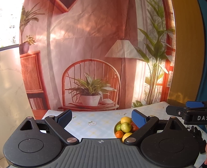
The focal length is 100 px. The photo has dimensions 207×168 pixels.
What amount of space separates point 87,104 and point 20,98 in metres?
0.660

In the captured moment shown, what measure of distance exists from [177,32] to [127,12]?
47.4 cm

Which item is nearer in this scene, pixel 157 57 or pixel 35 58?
pixel 35 58

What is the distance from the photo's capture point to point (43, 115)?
26.94 inches

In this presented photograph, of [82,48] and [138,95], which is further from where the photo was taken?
[138,95]

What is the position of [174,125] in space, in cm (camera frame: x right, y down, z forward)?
(6.8, 3.9, 7.2)

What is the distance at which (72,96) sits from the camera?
0.683m

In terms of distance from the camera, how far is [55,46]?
1.822 feet

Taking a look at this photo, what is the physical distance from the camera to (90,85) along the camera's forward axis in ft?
2.189

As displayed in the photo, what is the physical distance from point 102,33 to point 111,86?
354 millimetres

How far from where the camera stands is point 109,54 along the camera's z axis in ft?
2.025

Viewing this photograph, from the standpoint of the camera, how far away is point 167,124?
0.071 metres

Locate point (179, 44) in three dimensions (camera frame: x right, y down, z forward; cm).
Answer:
(64.4, -34.0, 62.2)

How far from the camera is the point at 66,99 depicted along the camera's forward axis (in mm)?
686

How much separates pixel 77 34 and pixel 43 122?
593 millimetres

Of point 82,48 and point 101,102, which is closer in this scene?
point 82,48

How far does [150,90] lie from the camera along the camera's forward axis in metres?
0.753
